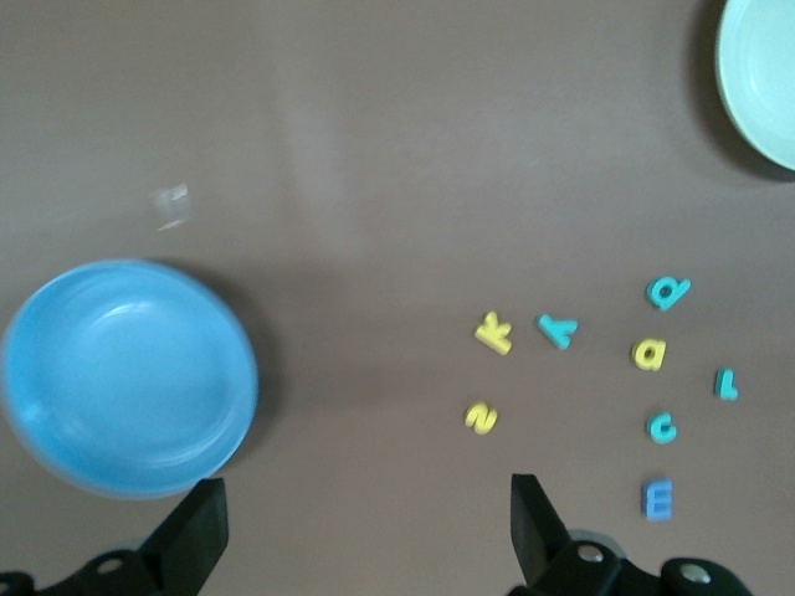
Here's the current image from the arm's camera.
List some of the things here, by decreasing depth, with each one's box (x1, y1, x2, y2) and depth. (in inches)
- blue letter: [642, 478, 673, 522], 17.4 in
- blue letter: [647, 412, 677, 445], 17.1 in
- blue letter: [714, 369, 739, 401], 16.7 in
- yellow letter: [465, 402, 498, 435], 16.6 in
- yellow letter: [631, 339, 666, 371], 16.5 in
- blue letter: [647, 277, 691, 312], 16.1 in
- blue letter: [537, 314, 578, 350], 16.1 in
- yellow letter: [475, 312, 512, 355], 16.1 in
- blue plate: [4, 261, 257, 498], 15.9 in
- blue plate: [717, 0, 795, 169], 14.4 in

